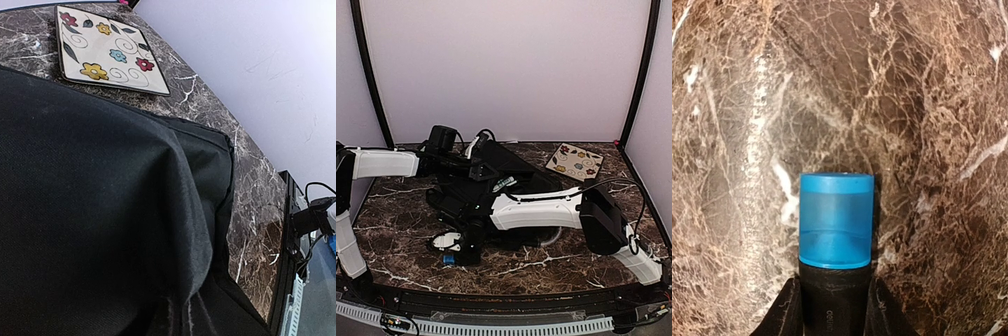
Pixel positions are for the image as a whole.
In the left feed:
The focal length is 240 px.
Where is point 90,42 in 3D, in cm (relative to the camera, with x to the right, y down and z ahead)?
(-13.9, -22.3, 37.3)

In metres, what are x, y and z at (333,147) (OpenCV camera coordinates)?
(0.501, -0.063, 0.607)

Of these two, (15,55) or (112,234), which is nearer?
(112,234)

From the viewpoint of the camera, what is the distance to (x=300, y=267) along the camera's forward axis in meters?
0.503

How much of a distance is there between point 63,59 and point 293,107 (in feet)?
1.951

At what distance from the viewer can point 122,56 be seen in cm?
41.0

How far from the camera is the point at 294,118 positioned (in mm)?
621

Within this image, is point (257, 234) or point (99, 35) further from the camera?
point (257, 234)

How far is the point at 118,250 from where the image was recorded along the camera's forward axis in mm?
98

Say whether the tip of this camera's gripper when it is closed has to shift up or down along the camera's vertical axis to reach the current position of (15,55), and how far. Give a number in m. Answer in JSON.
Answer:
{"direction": "up", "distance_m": 0.216}

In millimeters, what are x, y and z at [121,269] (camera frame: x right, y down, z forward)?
(-20, 43, 96)

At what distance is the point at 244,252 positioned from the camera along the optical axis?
0.390 meters

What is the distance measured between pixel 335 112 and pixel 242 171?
13.99 inches

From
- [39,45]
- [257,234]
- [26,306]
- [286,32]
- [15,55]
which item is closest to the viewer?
[26,306]

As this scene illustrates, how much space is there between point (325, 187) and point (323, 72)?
36.0 cm

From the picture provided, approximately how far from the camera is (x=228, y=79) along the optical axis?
0.648m

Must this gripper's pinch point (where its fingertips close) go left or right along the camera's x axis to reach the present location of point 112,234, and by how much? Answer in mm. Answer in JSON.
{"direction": "left", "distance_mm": 29}

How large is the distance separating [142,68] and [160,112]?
9.9cm

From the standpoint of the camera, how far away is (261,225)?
0.464m

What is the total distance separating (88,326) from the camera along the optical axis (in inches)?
3.03

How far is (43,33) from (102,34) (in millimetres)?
121

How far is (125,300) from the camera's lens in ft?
0.296

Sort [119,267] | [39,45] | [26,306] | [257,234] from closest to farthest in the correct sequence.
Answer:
[26,306] → [119,267] → [39,45] → [257,234]

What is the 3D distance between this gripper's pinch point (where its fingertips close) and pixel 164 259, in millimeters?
18

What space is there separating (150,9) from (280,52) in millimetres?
404

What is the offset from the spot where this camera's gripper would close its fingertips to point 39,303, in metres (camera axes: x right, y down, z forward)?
(-0.053, -0.005, -0.022)

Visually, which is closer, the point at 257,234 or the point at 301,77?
the point at 257,234
